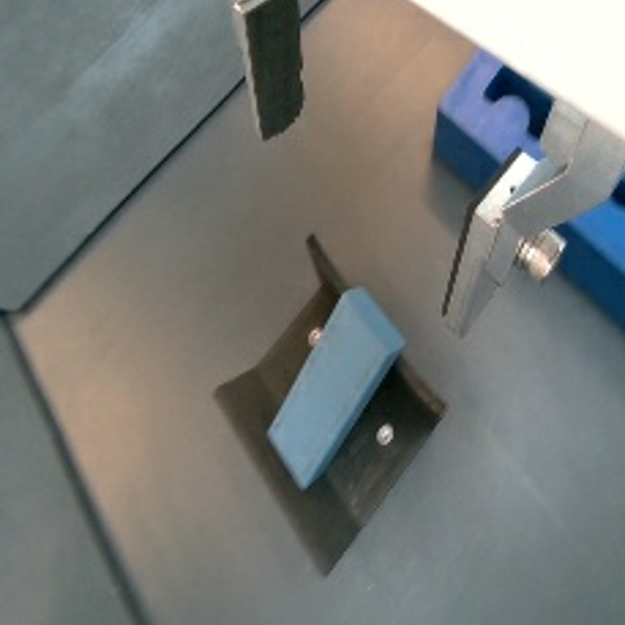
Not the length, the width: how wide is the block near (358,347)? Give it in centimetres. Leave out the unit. 4.4
